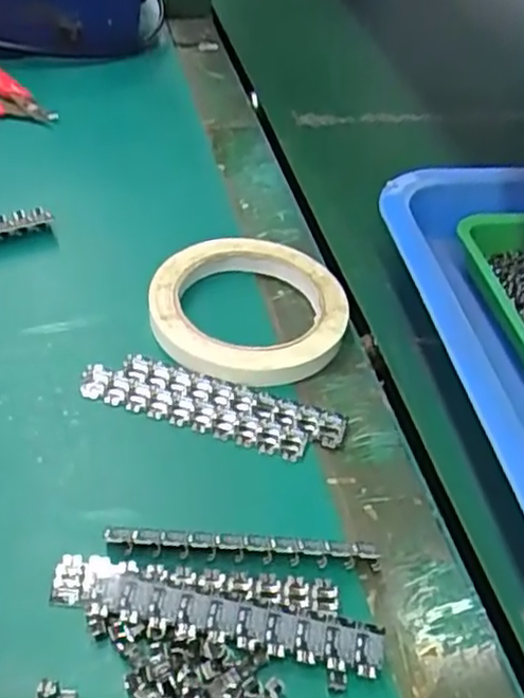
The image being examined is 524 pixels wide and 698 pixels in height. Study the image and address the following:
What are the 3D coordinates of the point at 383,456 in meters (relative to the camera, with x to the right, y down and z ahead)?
(0.056, 0.050, 0.343)

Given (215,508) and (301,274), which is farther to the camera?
(301,274)

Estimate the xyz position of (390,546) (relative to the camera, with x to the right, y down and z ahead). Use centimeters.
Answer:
(5.4, 8.3, 30.8)

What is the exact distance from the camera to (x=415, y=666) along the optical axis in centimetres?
27.0

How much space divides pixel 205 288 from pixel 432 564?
20.7cm

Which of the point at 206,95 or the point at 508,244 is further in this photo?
the point at 206,95

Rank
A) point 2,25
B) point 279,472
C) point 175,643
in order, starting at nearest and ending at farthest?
1. point 175,643
2. point 279,472
3. point 2,25

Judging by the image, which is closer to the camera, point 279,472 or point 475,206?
point 279,472

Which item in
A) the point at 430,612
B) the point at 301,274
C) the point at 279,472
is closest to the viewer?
the point at 430,612

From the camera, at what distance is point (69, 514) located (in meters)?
0.300

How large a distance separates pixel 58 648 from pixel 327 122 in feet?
1.495

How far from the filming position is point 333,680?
0.845 feet

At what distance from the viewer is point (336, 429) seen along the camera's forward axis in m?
0.347

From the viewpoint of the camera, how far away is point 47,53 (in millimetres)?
592

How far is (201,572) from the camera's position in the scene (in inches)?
11.16

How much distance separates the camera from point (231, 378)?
0.360m

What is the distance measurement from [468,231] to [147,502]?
0.261m

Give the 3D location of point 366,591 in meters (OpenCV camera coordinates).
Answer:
(0.042, 0.098, 0.293)

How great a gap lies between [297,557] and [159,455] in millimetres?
81

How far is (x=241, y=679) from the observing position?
0.253 m

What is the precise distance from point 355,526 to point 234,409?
0.078 meters

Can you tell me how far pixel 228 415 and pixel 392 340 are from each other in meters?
0.123

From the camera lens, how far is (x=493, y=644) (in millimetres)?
281
